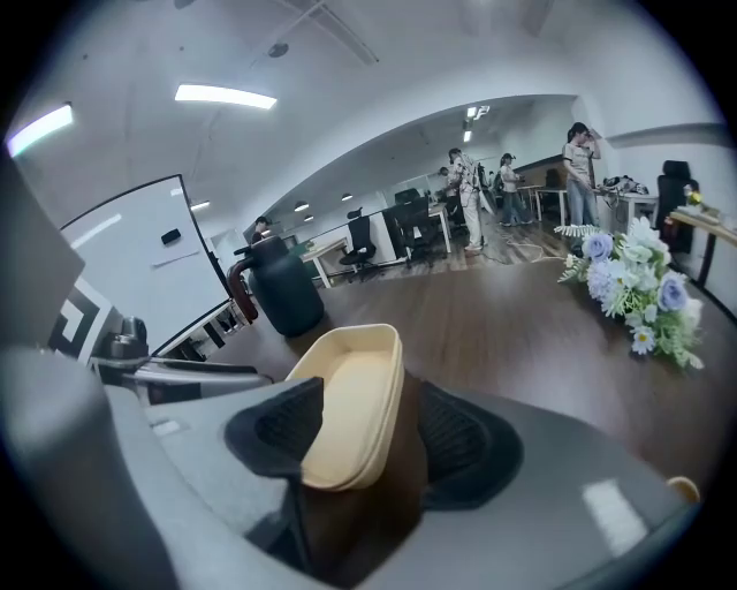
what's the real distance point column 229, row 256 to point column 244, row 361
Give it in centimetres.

Approximately 560.9 cm.

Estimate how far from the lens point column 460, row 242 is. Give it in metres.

I'd say 2.994 m.

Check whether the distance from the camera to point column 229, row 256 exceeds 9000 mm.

No

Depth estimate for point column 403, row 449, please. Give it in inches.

Roughly 4.7 in.

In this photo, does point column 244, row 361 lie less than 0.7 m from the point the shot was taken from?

Yes

